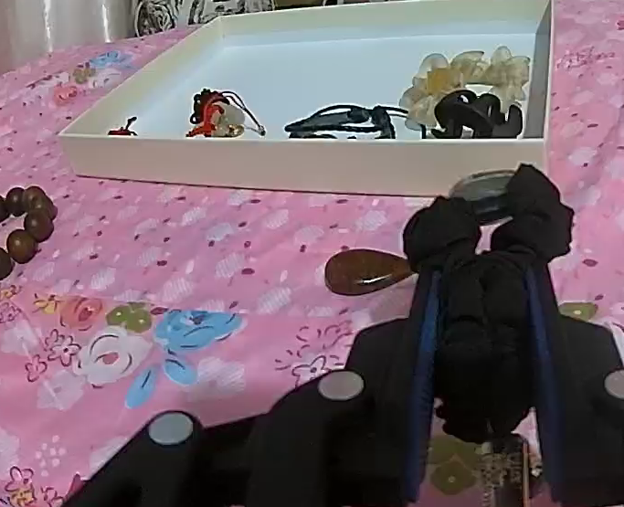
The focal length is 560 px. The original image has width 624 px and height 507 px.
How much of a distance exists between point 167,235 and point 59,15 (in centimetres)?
63.1

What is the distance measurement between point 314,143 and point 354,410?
219 mm

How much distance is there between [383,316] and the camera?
0.723ft

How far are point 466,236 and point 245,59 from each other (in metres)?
0.423

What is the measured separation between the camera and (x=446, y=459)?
16.4 cm

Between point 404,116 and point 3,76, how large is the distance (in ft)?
1.961

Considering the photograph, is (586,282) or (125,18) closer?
(586,282)

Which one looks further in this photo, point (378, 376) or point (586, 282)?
point (586, 282)

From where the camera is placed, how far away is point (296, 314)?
238 mm

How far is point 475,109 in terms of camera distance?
26.8 cm

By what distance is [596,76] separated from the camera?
0.323 m

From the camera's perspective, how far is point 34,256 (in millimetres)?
322

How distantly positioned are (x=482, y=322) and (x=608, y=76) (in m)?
0.297

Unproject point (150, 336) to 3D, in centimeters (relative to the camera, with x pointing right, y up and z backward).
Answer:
(-7.3, -3.9, -24.5)

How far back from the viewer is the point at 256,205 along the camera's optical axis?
0.310 m

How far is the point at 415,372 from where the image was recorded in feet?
0.289

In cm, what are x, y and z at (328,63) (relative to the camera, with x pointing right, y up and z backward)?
(1.0, 15.5, -44.9)

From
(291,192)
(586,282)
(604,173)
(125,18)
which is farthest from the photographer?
(125,18)

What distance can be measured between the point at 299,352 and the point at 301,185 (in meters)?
0.116

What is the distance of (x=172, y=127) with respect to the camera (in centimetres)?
41.8

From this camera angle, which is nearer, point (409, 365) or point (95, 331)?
point (409, 365)

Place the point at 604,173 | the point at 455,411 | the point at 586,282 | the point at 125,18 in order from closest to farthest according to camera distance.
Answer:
the point at 455,411 → the point at 586,282 → the point at 604,173 → the point at 125,18

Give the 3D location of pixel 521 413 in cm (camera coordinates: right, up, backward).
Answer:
(3.8, -3.2, -10.2)
